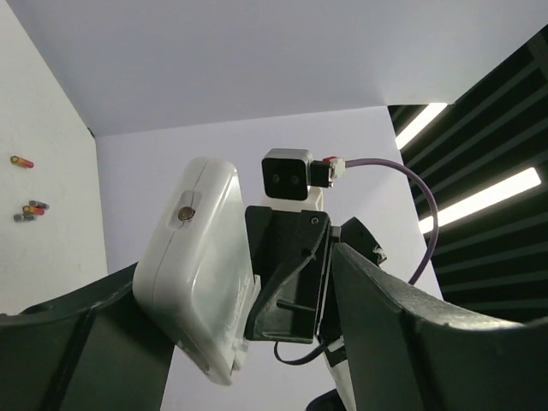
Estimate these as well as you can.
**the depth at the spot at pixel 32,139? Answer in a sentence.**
In camera coordinates, the spot at pixel 32,139 has a depth of 0.525 m.

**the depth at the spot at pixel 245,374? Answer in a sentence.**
In this image, the depth of the spot at pixel 245,374 is roughly 0.810 m.

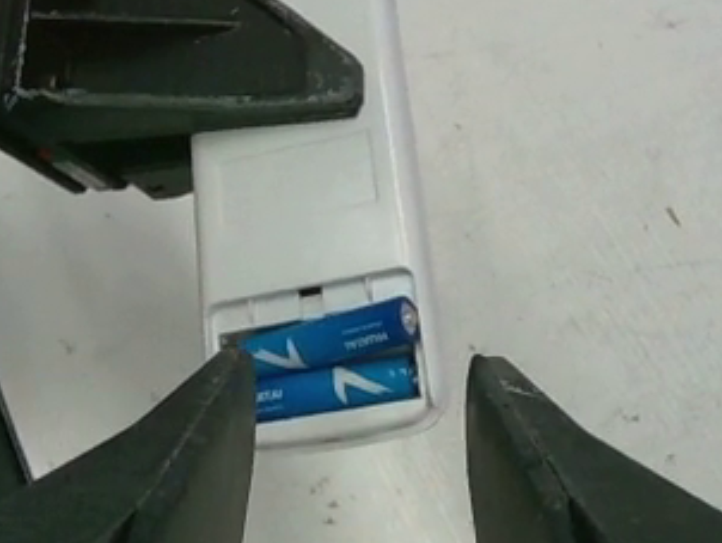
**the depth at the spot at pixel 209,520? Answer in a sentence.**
In camera coordinates, the spot at pixel 209,520 has a depth of 0.108 m.

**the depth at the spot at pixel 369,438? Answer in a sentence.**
In this image, the depth of the spot at pixel 369,438 is roughly 0.206 m.

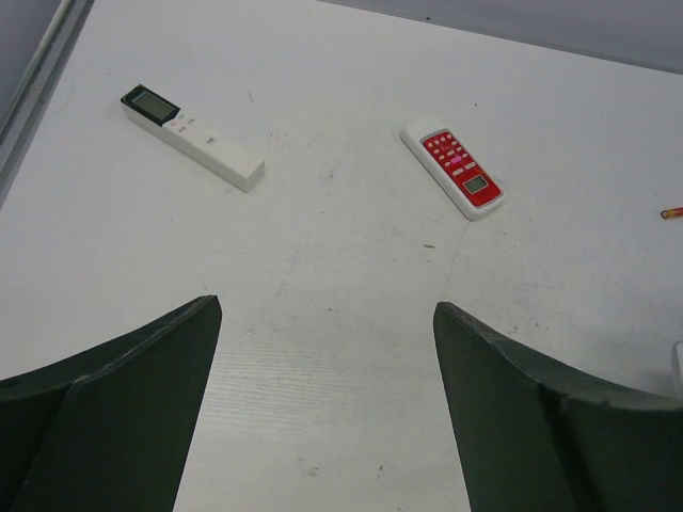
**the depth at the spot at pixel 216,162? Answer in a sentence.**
In camera coordinates, the spot at pixel 216,162 has a depth of 0.394 m.

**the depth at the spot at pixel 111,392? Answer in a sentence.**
In this image, the depth of the spot at pixel 111,392 is roughly 0.082 m.

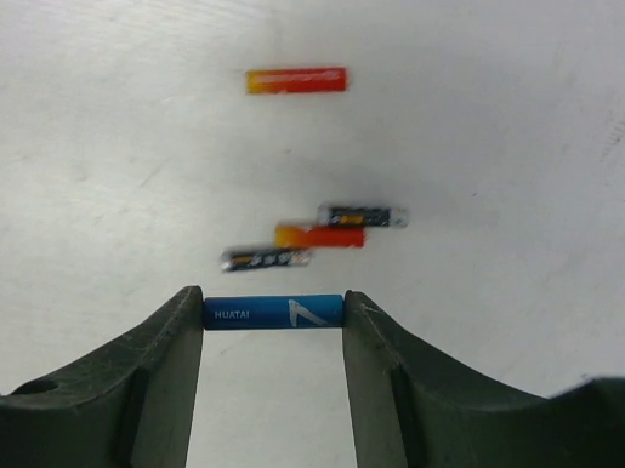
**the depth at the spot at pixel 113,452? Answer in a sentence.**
In camera coordinates, the spot at pixel 113,452 has a depth of 0.065 m.

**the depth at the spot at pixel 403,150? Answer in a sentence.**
In this image, the depth of the spot at pixel 403,150 is roughly 0.226 m.

